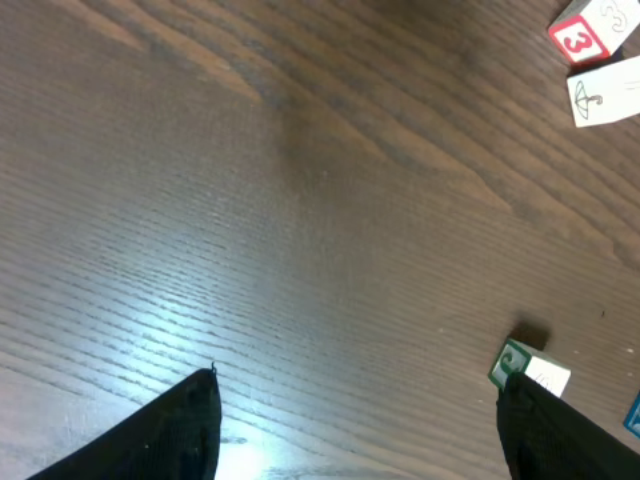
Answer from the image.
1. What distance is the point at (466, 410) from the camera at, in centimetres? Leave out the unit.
27.2
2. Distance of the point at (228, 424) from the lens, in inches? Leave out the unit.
10.0
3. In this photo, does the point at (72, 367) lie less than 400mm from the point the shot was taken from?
Yes
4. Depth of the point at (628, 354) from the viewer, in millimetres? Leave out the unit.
282
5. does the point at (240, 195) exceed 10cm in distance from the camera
Yes
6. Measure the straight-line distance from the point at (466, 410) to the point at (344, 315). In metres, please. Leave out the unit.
0.106
